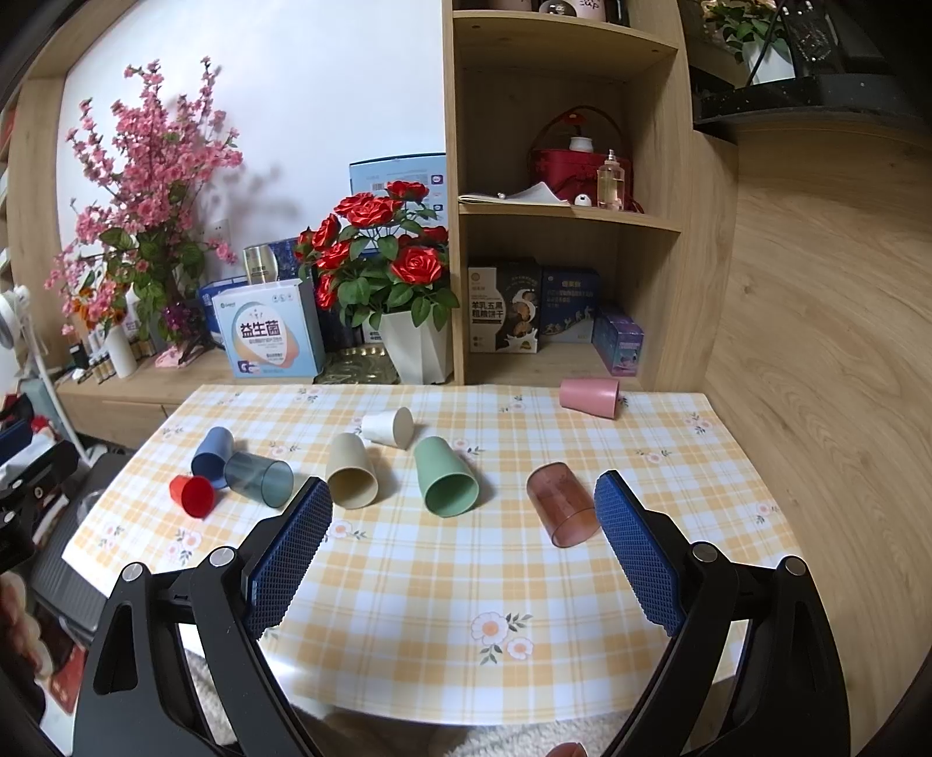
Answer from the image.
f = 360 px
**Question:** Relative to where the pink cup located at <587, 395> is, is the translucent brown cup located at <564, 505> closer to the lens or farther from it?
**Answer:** closer

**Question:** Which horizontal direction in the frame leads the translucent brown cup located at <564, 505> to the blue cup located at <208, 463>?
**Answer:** left

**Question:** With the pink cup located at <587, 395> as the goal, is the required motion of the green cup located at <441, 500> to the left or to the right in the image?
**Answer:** right

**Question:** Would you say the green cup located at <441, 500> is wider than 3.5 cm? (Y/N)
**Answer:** Y

